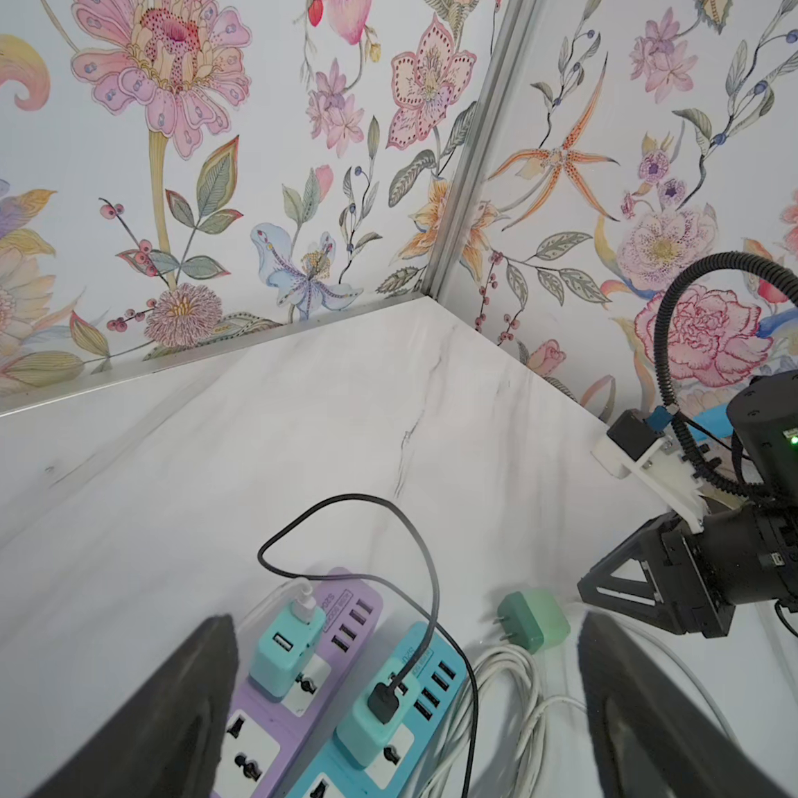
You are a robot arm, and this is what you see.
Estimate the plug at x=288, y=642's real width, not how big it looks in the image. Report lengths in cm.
I'd put it at 3.0 cm.
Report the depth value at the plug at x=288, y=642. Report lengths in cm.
The camera is 27.0 cm from the plug at x=288, y=642.
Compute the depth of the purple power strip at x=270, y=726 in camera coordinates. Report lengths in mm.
Roughly 273 mm from the viewpoint.
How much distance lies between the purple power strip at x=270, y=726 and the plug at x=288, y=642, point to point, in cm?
5.0 cm or so.
